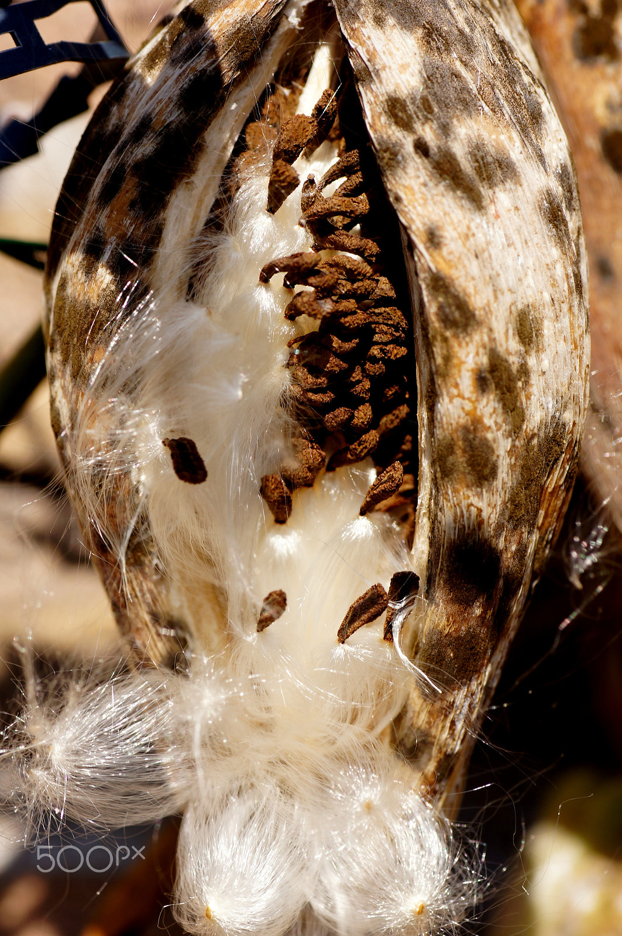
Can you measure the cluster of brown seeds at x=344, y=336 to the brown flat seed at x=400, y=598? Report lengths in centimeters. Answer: 2.3
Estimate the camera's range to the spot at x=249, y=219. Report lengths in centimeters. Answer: 7.7
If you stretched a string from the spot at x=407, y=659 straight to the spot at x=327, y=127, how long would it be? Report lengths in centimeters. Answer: 4.8
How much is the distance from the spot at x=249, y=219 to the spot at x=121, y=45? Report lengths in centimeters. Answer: 3.7
